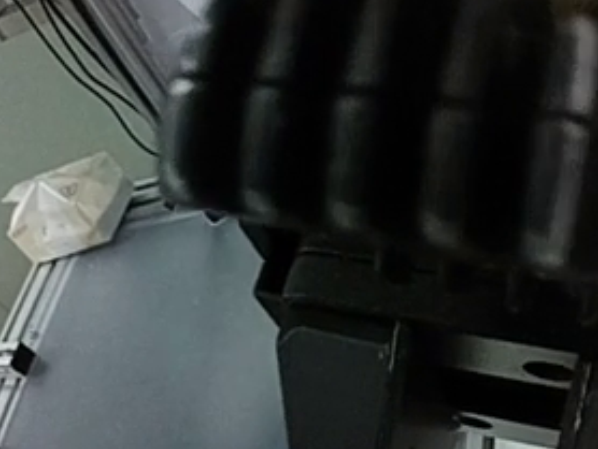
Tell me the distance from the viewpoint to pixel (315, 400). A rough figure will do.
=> 11cm.
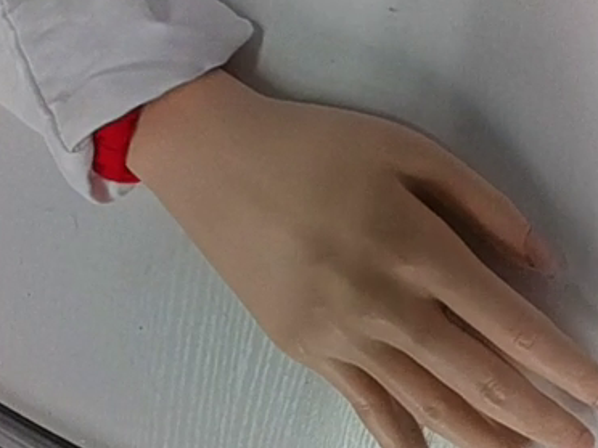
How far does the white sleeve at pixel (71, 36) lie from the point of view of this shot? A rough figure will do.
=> 18cm.
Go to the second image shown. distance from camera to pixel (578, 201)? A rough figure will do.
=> 18cm.
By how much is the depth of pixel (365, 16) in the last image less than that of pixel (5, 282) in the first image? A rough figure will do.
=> 150cm.
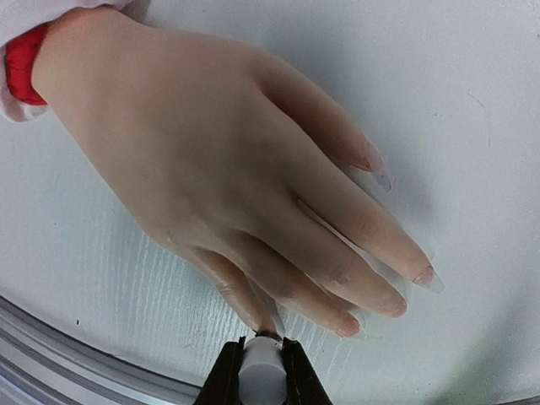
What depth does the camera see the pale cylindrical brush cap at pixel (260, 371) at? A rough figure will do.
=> 7cm.
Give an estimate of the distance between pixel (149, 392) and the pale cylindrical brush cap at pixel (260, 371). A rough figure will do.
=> 11cm.
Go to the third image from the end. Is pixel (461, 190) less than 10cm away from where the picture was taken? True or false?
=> True.
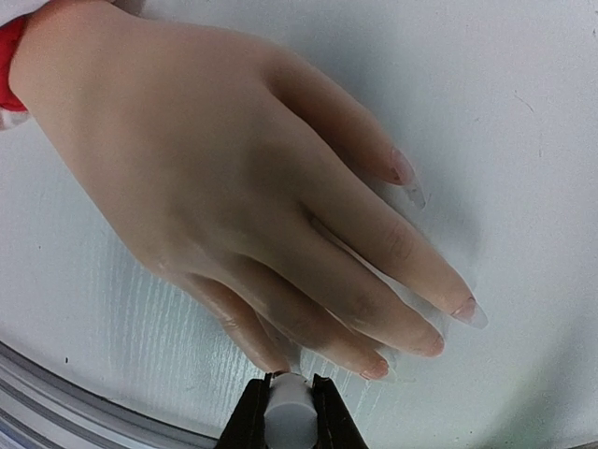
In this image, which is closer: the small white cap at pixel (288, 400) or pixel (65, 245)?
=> The small white cap at pixel (288, 400).
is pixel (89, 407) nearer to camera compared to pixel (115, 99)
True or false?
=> False.
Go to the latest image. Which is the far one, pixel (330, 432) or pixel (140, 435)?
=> Pixel (140, 435).
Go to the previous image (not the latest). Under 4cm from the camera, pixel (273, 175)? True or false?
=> False.
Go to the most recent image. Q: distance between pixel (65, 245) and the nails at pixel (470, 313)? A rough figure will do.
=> 17cm.
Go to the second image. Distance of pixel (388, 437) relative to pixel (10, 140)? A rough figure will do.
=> 23cm.
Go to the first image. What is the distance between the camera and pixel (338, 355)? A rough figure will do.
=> 11cm.
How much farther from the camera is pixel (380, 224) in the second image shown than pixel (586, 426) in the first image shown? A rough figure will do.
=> 7cm.
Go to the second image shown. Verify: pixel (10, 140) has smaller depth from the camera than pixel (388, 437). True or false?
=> False.
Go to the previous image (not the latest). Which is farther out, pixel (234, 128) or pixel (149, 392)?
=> Pixel (149, 392).
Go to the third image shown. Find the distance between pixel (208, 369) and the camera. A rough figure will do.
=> 14cm.
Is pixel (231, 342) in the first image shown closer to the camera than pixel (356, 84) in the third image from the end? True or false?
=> False.
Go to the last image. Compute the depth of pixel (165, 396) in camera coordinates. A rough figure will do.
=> 13cm.
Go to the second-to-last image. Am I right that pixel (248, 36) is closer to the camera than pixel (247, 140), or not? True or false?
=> False.
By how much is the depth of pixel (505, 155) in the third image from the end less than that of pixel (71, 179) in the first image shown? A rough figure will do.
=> 67cm.
